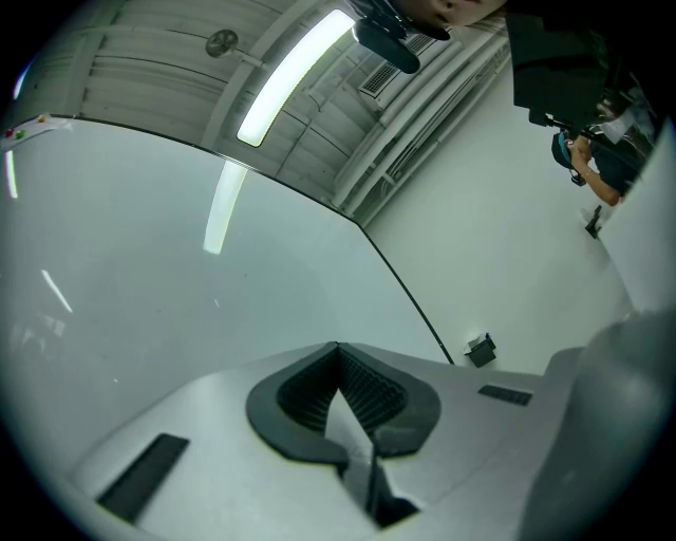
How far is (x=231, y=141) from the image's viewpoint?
962 mm

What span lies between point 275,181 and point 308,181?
1.301 metres

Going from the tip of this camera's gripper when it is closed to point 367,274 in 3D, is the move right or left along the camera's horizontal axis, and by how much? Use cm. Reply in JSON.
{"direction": "right", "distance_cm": 5.4}

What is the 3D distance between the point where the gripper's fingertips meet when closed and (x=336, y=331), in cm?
6.6

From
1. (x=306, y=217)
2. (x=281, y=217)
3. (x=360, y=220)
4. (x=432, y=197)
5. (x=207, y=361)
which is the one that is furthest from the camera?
(x=360, y=220)

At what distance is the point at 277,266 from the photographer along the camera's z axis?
0.186 m

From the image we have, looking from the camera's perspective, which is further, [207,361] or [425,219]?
[425,219]

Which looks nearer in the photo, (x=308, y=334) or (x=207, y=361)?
(x=207, y=361)

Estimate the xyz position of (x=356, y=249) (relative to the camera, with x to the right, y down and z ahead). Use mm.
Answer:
(46, -52, 398)

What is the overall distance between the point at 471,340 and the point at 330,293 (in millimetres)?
1050

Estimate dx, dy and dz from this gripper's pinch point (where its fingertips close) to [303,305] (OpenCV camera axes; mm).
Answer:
(-46, -14, 61)

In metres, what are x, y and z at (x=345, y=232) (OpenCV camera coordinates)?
(0.022, -0.106, 0.443)

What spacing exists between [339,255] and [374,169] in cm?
137.2

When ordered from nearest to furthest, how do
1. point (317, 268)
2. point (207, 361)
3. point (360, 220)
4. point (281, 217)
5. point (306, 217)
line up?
point (207, 361) → point (317, 268) → point (281, 217) → point (306, 217) → point (360, 220)

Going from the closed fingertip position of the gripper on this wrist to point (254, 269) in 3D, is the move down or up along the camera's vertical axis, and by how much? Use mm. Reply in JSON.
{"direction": "up", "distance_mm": 54}

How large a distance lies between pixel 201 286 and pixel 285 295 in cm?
8.2

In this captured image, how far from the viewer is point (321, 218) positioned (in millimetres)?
405

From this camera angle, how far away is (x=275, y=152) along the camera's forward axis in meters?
1.175

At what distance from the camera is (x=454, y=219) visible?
3.557 feet

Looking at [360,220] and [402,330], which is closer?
[402,330]

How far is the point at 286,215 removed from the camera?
0.971 ft

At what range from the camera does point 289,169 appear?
4.385 ft

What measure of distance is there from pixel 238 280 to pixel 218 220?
9.8 centimetres

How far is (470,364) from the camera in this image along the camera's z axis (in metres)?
0.758

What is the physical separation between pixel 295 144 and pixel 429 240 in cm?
144.2

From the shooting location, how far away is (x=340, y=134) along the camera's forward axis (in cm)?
123.8

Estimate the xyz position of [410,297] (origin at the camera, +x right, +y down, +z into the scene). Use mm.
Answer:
(190, 71, 395)
